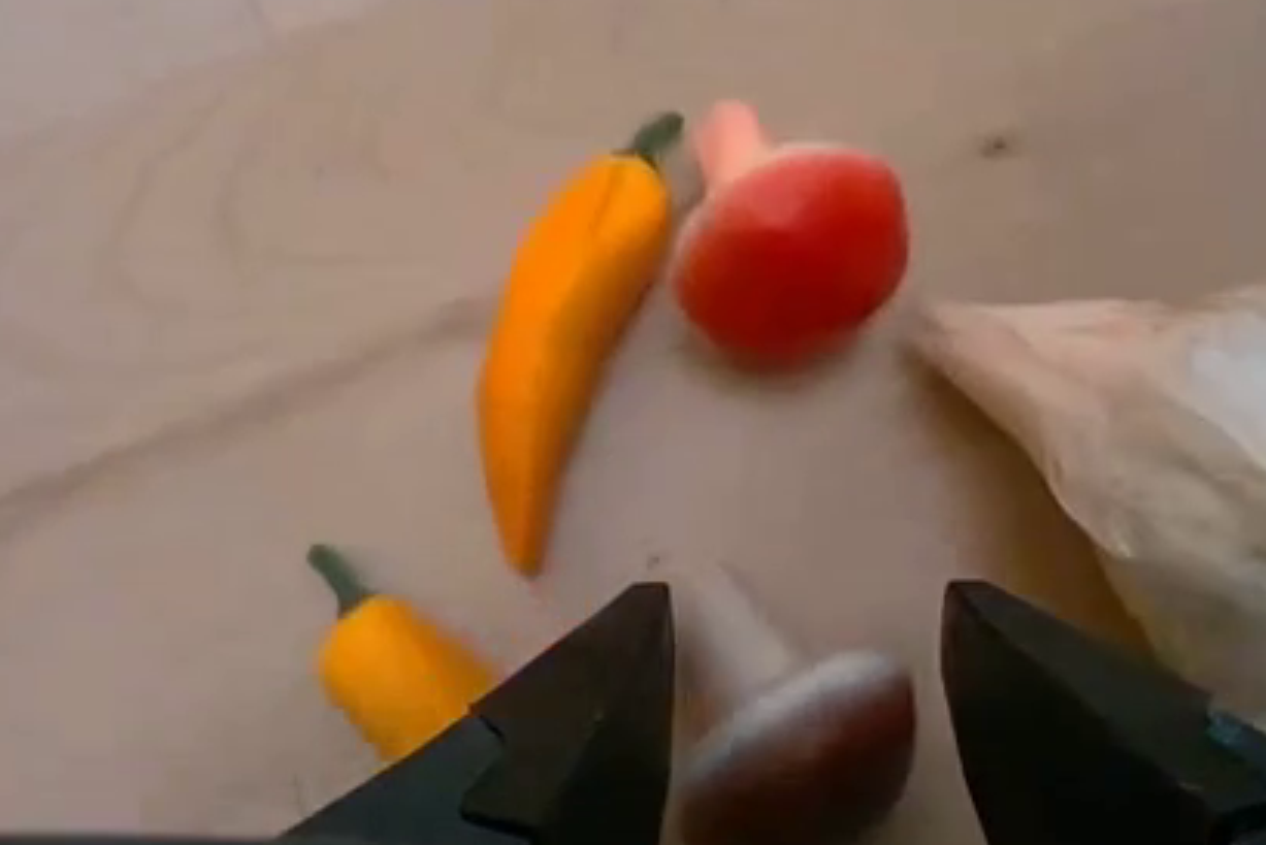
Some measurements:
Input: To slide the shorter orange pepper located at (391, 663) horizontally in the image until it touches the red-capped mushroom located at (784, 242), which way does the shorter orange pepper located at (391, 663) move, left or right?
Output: right
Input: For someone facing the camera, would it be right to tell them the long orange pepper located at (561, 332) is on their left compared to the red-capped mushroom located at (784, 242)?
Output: no
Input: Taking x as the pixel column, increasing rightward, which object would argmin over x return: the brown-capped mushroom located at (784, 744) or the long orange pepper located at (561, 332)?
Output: the long orange pepper
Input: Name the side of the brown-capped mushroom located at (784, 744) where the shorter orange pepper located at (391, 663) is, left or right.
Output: left
